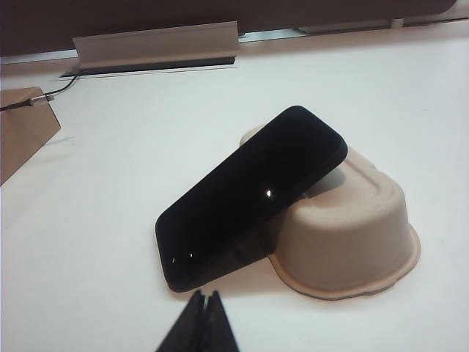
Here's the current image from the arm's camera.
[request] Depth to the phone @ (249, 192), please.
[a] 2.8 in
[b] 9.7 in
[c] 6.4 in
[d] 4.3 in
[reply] b
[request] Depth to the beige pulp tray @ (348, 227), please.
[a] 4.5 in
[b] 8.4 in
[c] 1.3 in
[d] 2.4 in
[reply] b
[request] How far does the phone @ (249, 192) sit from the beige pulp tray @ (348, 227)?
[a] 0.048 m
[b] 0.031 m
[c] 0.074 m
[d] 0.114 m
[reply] c
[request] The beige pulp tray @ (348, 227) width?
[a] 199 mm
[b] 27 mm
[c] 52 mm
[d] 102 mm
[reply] d
